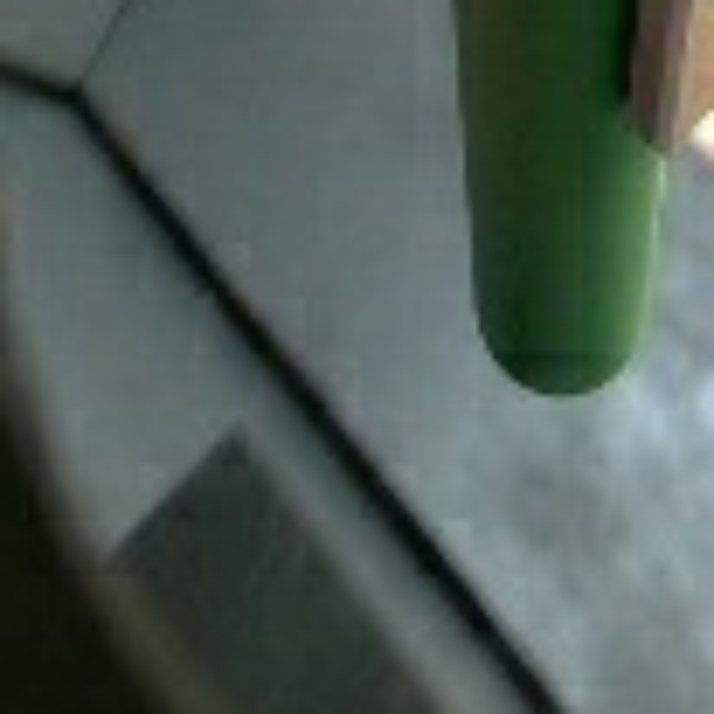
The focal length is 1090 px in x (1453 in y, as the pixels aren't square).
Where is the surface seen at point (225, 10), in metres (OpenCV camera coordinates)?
(-0.058, -0.117, 0.489)

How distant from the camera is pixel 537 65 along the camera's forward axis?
0.13 meters

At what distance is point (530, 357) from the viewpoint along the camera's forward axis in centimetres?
17.5

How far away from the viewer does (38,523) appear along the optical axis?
0.16 metres

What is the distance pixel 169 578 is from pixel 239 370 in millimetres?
153

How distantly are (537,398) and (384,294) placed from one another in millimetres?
66

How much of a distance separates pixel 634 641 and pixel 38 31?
0.29 metres

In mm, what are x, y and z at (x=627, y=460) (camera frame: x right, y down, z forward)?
(98, 28, 391)

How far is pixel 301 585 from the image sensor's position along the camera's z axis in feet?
0.82

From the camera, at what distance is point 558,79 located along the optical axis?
0.425 feet

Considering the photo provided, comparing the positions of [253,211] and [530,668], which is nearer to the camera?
[530,668]

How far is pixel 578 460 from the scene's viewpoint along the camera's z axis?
1.280 ft

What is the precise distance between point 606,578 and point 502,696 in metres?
0.05

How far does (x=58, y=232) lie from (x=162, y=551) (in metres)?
0.15

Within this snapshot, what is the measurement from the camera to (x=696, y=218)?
0.45m

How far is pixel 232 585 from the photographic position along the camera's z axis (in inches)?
9.82

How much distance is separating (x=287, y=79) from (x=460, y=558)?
7.23 inches

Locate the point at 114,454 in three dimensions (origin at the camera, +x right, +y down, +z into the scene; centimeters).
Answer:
(-6.4, 1.9, 30.6)

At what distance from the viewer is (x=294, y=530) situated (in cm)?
25.4

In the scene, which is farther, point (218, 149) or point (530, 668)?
point (218, 149)
